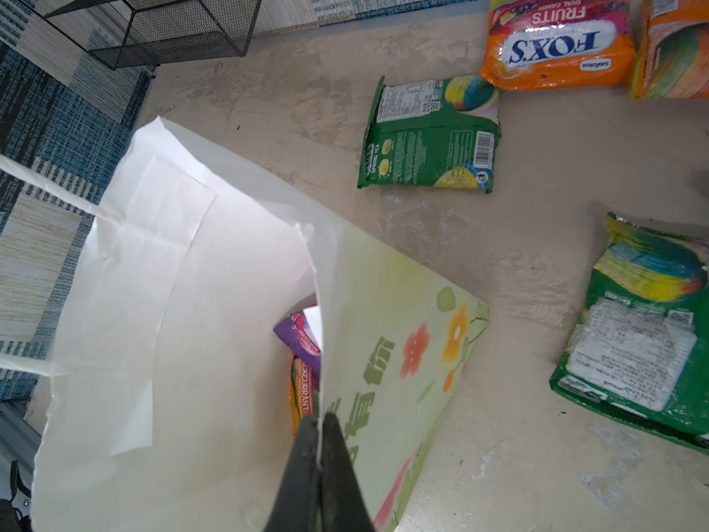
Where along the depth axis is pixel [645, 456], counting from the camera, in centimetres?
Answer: 28cm
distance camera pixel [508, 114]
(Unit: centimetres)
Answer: 37cm
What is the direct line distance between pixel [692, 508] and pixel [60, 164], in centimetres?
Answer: 94cm
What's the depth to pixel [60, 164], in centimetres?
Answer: 56cm
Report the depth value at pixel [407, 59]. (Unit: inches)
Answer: 17in
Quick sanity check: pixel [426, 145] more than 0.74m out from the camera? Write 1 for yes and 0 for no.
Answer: 0
